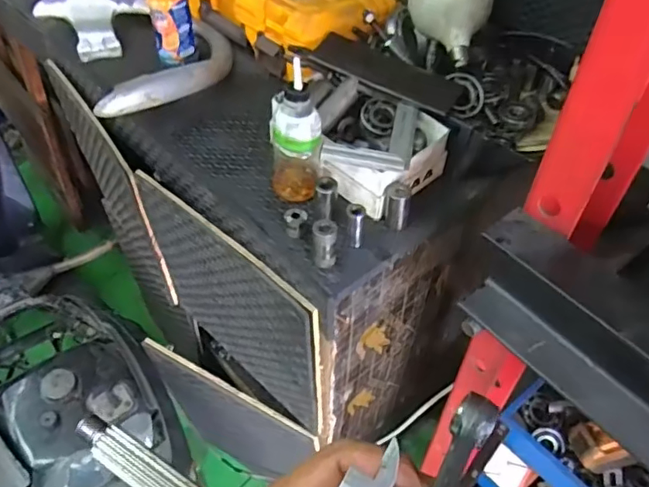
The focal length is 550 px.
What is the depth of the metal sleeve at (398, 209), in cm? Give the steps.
Opposite edges: (401, 183), (394, 230)
True size ~ 5.9 cm
Apparent size = sqrt((401 - 394)**2 + (230 - 183)**2) = 48 px
Distance = focal length * true size / apparent size = 550 * 5.9 / 48 = 67.6 cm
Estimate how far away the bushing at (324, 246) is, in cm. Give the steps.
Opposite edges: (324, 218), (324, 269)
True size ~ 5.8 cm
Apparent size = 269 - 218 = 51 px
Distance = focal length * true size / apparent size = 550 * 5.8 / 51 = 62.5 cm
